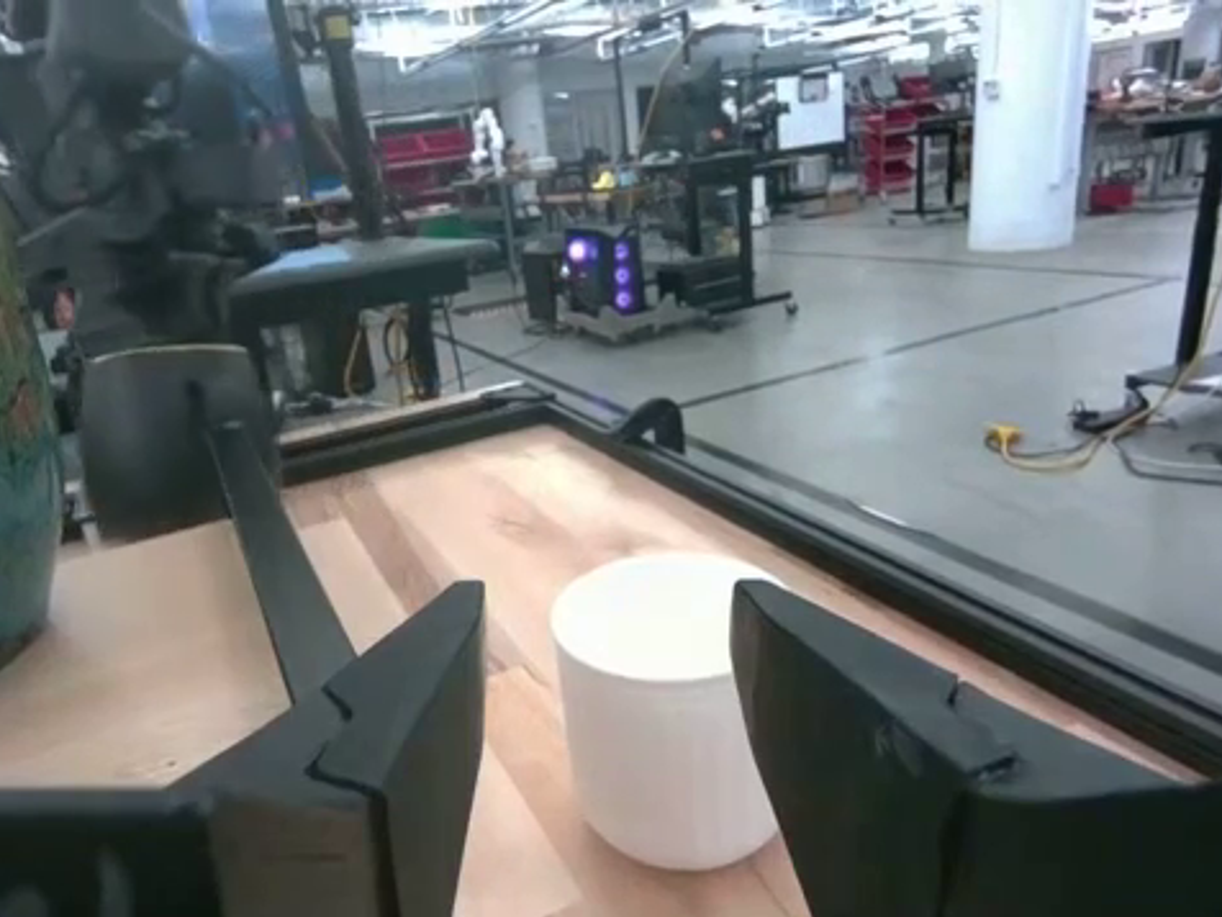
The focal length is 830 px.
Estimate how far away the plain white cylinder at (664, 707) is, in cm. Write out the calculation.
True span ≈ 11.6 cm
Edges: (663, 556), (666, 866)
Span in the image = √((666 - 663)² + (866 - 556)²) = 310 px
Distance = focal length × true span / span in the image = 830 × 11.6 / 310 = 31.1 cm
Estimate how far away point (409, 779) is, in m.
0.068
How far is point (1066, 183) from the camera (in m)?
5.026
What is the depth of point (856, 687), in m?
0.073
